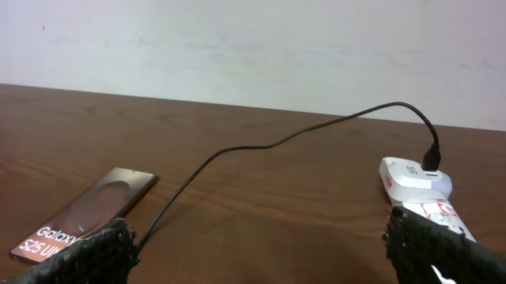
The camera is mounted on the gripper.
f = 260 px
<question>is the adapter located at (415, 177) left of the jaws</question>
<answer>nope</answer>
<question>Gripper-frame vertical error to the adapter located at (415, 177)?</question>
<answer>down 9.7 cm</answer>
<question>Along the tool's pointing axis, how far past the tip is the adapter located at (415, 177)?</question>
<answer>roughly 19.1 cm</answer>
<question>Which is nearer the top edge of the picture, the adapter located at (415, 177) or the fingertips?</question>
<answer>the adapter located at (415, 177)</answer>
